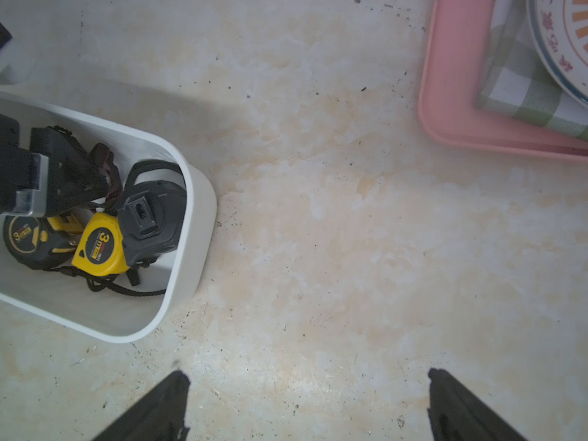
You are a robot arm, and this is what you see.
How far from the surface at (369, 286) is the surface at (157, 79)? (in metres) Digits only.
0.307
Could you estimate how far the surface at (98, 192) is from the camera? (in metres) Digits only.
0.266
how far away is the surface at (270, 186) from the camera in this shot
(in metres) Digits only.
0.260
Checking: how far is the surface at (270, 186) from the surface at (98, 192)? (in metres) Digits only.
0.173
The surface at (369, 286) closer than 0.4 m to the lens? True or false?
true
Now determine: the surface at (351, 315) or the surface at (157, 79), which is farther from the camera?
surface at (157, 79)
